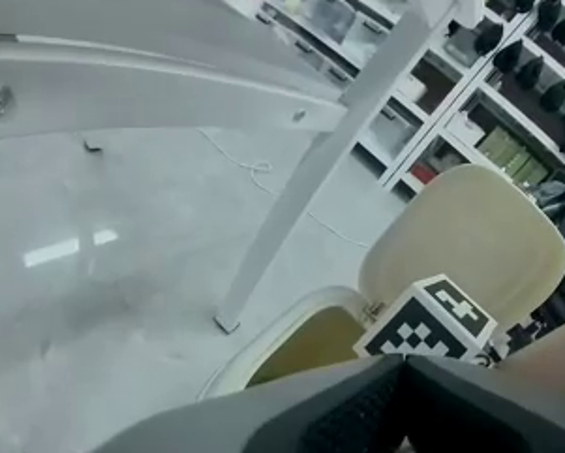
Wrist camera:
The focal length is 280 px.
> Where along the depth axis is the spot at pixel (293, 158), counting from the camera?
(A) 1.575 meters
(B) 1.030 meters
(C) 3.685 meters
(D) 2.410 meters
A
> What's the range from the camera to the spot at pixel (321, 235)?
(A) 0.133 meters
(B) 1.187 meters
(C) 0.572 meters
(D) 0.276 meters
B
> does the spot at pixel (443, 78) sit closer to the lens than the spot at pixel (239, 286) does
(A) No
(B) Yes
A
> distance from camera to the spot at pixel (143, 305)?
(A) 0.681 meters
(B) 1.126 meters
A
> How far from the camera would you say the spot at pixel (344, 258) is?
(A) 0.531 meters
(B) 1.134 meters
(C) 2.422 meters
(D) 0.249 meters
B
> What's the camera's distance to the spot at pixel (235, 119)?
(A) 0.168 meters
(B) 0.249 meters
B
